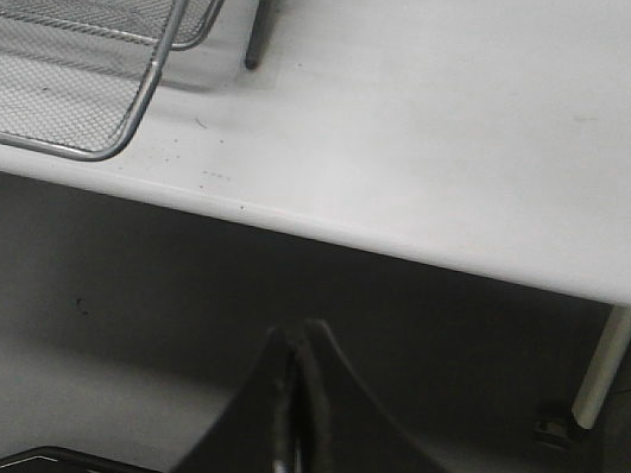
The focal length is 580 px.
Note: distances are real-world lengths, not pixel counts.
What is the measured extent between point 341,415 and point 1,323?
1.24 m

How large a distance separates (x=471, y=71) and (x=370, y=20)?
3.43 inches

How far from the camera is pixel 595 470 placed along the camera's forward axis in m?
1.06

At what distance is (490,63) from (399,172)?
11.7 cm

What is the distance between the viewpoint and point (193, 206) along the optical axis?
15.72 inches

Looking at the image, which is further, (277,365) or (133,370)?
(133,370)

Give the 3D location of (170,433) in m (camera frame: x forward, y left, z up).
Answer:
(1.080, 0.265, -0.358)

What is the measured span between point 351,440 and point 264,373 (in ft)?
0.07

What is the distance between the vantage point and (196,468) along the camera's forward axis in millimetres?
68

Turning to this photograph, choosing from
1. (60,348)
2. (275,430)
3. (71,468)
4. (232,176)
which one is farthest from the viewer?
(60,348)

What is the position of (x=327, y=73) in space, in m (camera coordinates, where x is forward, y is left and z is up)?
(0.434, -0.009, 0.122)

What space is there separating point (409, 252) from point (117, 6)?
29.0 cm

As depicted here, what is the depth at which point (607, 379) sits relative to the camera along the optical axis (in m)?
0.96

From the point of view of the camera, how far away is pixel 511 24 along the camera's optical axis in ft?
1.49

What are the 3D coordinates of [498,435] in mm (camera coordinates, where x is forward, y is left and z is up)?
(1079, -324, -352)

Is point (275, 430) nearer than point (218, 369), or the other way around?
point (275, 430)

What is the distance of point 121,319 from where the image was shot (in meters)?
1.15

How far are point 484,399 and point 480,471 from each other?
12.0 cm

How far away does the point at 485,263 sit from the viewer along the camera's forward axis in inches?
15.34

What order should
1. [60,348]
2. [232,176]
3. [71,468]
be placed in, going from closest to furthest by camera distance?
[232,176], [71,468], [60,348]

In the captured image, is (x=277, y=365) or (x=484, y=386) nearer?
(x=277, y=365)

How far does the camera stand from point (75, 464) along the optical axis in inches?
40.18

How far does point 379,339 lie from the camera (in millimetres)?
1135
